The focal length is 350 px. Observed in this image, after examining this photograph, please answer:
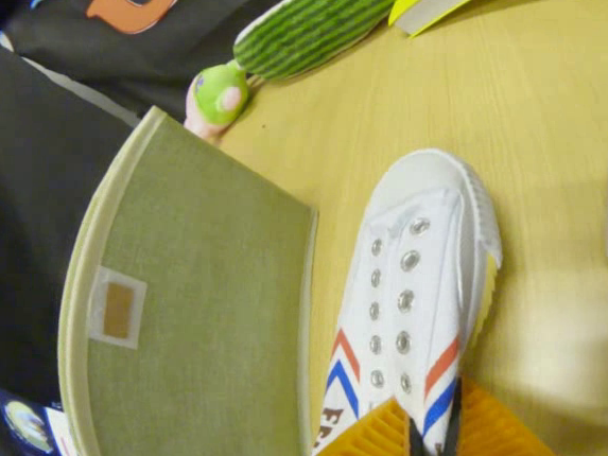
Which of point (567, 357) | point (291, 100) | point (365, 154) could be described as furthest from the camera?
point (291, 100)

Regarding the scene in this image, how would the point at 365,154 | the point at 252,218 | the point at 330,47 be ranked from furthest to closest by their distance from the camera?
the point at 330,47
the point at 365,154
the point at 252,218

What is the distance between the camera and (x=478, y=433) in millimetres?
83

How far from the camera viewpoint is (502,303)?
0.555 ft

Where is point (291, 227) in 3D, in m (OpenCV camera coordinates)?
(-0.011, -0.001, 0.291)

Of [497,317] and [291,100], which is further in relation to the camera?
[291,100]

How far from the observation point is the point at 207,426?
0.590ft

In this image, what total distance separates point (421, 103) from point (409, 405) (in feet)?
0.962

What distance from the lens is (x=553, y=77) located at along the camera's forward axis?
0.657 ft

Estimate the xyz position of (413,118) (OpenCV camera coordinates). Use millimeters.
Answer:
(93, -118, 297)

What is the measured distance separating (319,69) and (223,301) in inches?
18.13

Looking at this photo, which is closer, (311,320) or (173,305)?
(173,305)

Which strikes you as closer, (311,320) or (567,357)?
(567,357)

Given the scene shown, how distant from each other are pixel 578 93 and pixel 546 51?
79 mm

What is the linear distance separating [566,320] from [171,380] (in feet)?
0.743

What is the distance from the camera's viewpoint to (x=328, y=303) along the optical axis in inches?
10.88

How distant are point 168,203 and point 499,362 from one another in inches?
8.93

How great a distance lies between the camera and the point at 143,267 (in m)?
0.190

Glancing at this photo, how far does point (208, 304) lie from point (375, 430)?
5.70 inches

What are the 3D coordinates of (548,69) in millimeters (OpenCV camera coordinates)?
(180, -160, 207)

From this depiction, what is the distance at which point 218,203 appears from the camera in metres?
0.242

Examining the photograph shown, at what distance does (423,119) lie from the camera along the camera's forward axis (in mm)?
287

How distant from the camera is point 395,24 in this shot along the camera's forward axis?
0.373 meters
